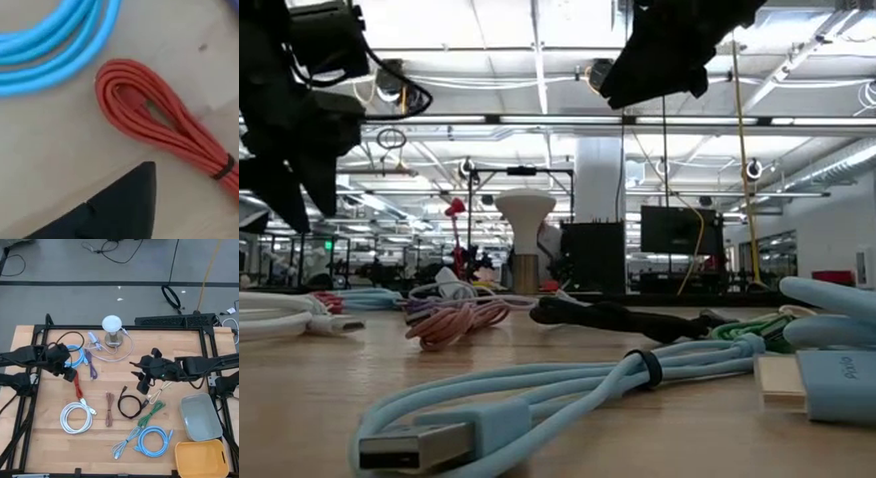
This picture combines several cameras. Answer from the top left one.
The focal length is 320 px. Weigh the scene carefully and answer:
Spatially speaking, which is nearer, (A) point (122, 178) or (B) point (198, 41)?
(A) point (122, 178)

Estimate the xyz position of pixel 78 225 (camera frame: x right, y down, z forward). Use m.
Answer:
(-0.008, 0.021, 0.068)

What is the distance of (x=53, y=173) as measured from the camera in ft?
0.636

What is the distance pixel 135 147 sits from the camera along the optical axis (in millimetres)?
195

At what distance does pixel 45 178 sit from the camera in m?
0.194

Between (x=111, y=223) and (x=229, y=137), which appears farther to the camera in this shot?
(x=229, y=137)

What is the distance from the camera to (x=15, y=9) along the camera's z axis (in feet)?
0.607

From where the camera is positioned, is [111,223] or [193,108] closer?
[111,223]

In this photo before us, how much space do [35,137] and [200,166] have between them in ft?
0.311

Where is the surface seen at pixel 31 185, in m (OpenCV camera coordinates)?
(-0.047, 0.037, 0.194)

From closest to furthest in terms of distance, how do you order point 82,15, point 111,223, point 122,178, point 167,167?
point 111,223 → point 122,178 → point 82,15 → point 167,167

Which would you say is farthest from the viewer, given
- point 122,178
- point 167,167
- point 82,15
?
point 167,167

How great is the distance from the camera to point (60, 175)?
7.65 inches

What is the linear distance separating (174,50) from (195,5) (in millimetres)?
31

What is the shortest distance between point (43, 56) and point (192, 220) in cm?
13.2

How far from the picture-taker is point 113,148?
0.195m

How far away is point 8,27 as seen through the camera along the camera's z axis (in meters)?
0.186

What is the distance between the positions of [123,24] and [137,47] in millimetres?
15

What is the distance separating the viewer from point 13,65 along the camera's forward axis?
0.186 m

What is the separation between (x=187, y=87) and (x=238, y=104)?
0.117 feet

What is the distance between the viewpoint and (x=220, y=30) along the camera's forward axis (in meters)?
0.193

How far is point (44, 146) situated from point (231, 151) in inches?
4.44

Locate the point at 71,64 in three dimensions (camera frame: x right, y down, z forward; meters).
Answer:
(-0.024, -0.028, 0.174)
